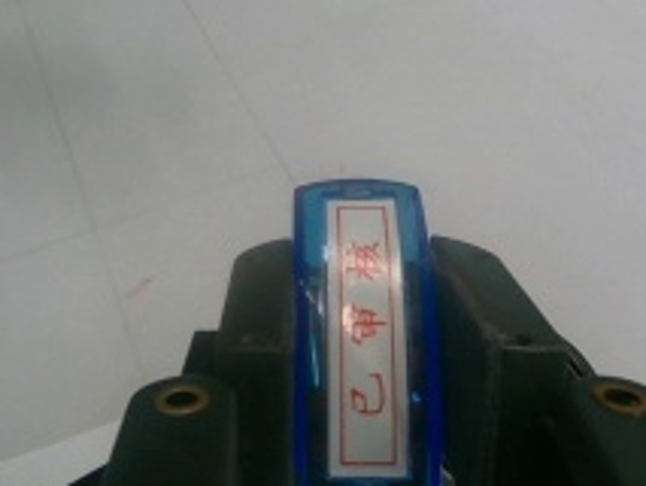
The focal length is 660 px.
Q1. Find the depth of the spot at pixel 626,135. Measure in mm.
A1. 324 mm.

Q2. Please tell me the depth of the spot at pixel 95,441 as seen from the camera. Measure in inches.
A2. 9.1 in.

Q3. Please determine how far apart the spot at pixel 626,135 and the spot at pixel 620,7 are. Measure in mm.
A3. 109 mm.

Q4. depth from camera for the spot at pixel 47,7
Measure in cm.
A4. 40.3 cm.

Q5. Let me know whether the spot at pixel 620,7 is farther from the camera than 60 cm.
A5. No.

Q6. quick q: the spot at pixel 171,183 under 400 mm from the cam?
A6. Yes.

